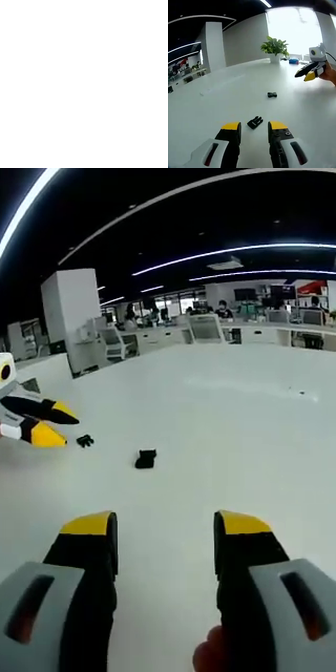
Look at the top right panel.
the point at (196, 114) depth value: 173 millimetres
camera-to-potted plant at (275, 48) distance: 775 millimetres
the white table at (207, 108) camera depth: 203 millimetres
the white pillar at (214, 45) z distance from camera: 2044 millimetres
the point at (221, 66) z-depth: 2506 millimetres
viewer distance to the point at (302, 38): 1425 millimetres
